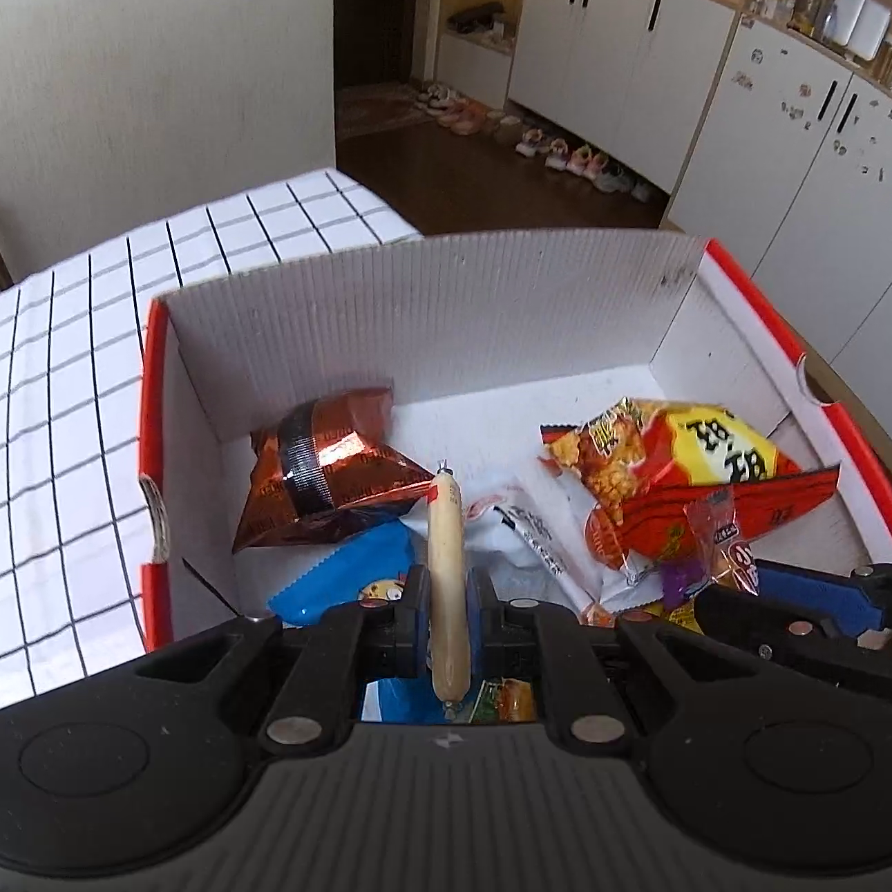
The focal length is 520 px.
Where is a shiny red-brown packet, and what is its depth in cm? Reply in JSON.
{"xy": [323, 481], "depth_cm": 19.1}
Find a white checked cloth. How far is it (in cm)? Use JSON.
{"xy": [24, 522], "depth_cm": 22.1}
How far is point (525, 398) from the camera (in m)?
0.291
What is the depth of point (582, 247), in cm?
22.3
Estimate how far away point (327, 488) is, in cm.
19.1
